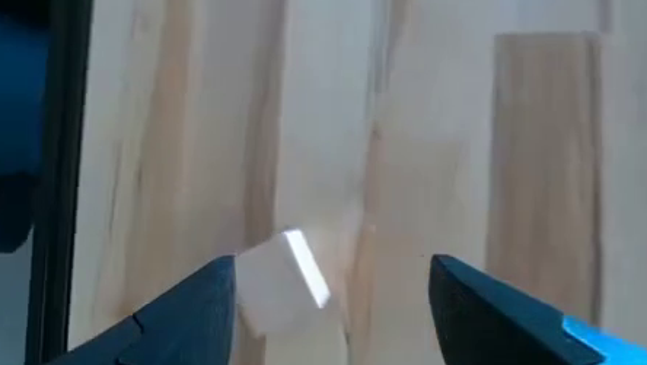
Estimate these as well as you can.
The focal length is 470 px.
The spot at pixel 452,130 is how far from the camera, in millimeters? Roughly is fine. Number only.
196
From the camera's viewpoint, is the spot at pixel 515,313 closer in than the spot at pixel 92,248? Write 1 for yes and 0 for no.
1
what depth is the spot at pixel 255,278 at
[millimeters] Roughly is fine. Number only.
201
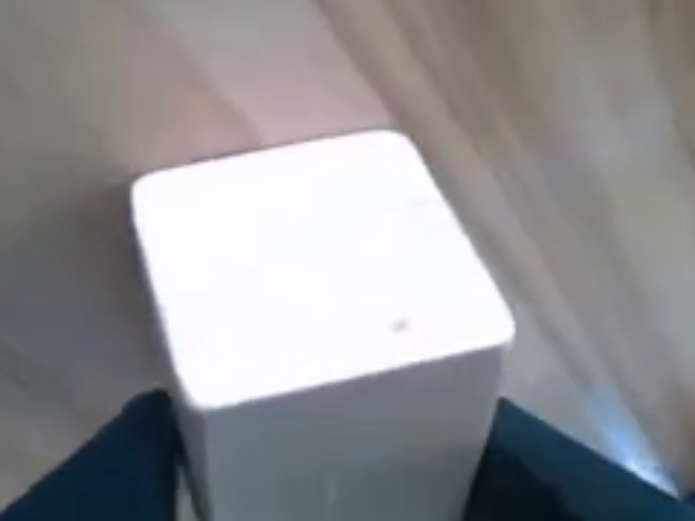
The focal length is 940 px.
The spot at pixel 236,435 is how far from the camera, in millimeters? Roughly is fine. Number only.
81
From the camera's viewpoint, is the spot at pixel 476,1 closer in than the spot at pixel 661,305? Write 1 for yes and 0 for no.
1
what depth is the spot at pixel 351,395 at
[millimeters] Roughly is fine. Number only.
81
